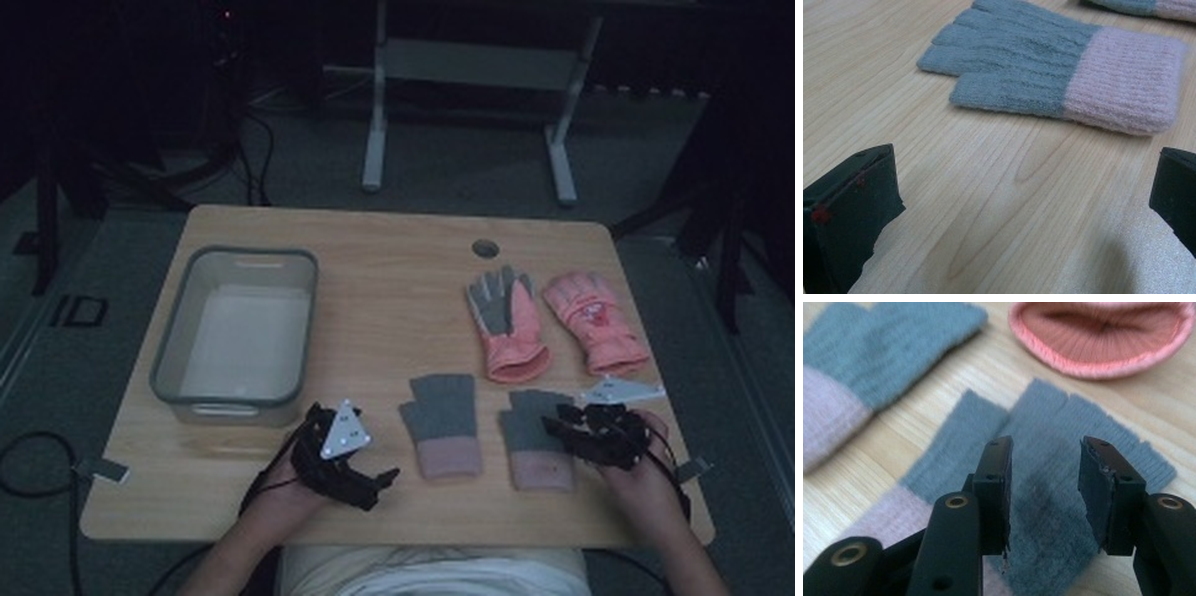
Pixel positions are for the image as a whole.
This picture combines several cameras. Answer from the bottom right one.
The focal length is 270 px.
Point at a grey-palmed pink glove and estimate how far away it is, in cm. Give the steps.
Location: (1104, 329)
Edges: (1018, 339), (1186, 339)
Size in pixels = 1186 − 1018 = 168 px
Real size ≈ 9.5 cm
Distance = focal length × real size / size in pixels = 270 × 9.5 / 168 = 15.3 cm
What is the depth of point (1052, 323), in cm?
16.3
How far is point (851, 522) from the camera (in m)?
0.13
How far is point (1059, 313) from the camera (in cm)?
15.9
